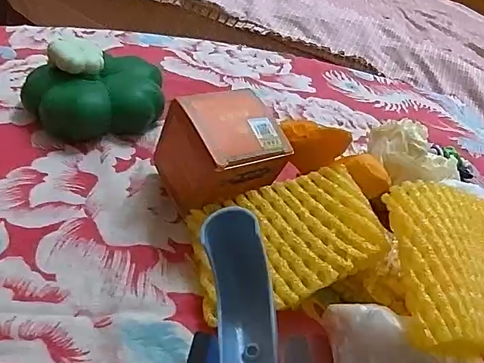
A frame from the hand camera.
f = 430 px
- point-to-point distance the orange box at pixel (220,145)–the curved blue plastic strip at pixel (228,235) (mm): 63
- the orange box width (real) (mm): 63
- the curved blue plastic strip at pixel (228,235) camera depth (mm): 128
- measured depth of the green flower-shaped toy (mm): 227
